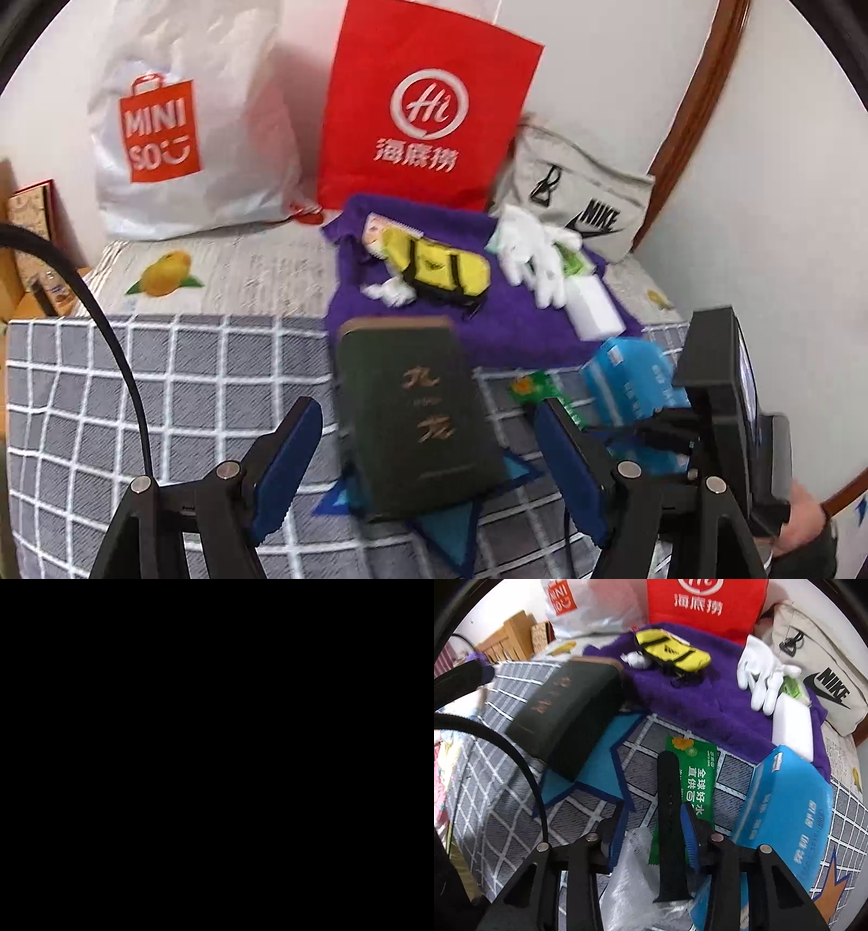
Prompt: What depth does the camera see the green packet located at (698, 780) at?
(A) 0.263 m
(B) 0.454 m
(C) 0.088 m
(D) 0.153 m
Response: D

Prompt: distance from camera to the blue tissue pack located at (786, 809)?
(A) 0.087 m
(B) 0.049 m
Response: A

Prompt: Please report the distance between the lens and the spot at (589, 848).
(A) 0.113 m
(B) 0.068 m
Response: B

